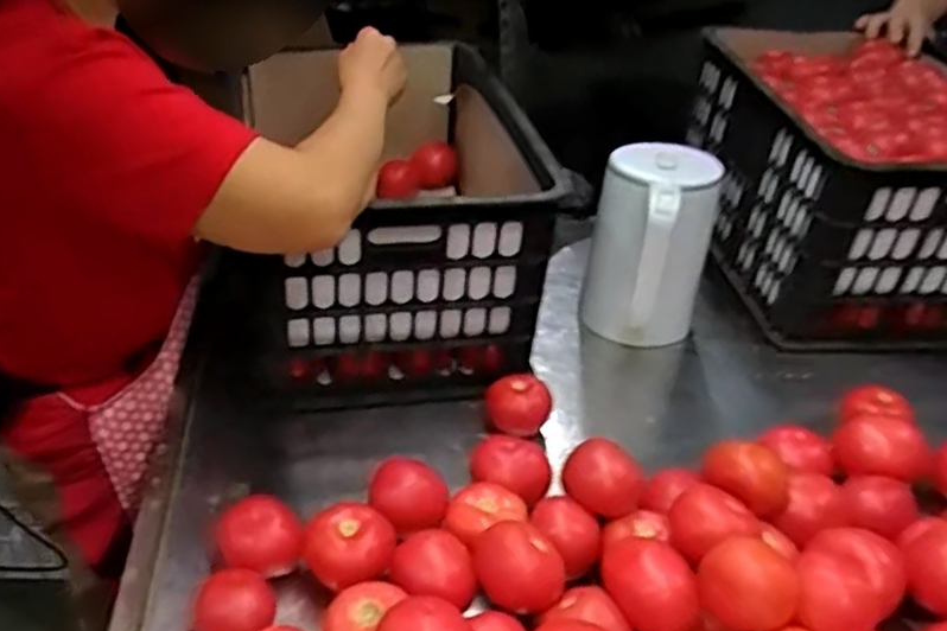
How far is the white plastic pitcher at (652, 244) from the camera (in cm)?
98.9
